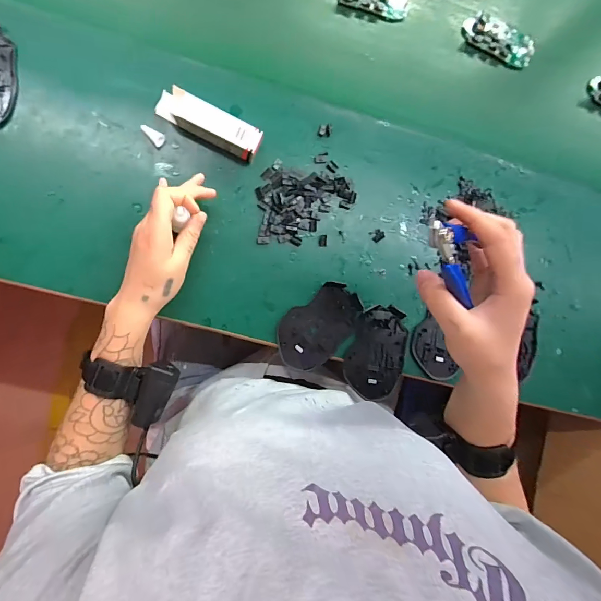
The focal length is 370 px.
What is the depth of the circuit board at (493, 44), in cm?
48.3
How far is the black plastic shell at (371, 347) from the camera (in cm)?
45.5
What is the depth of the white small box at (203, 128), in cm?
41.5
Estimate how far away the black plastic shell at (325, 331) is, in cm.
44.1
